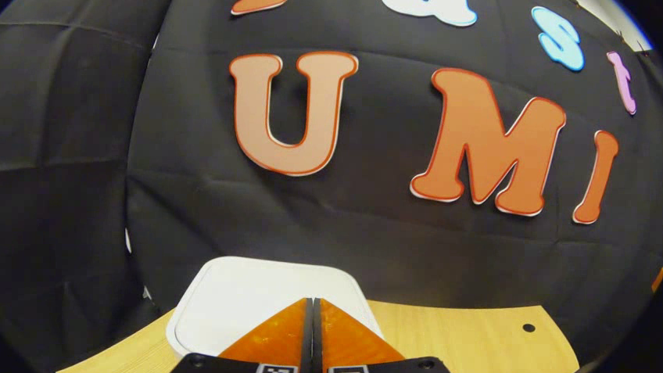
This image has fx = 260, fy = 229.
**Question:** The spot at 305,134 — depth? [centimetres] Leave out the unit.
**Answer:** 54.6

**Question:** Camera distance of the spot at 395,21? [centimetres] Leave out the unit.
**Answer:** 45.9

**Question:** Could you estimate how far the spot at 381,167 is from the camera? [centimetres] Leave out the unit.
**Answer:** 54.3

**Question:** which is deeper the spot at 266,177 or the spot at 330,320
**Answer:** spot at 266,177

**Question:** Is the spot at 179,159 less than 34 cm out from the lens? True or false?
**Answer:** false

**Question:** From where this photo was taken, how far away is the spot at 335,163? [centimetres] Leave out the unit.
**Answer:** 55.8

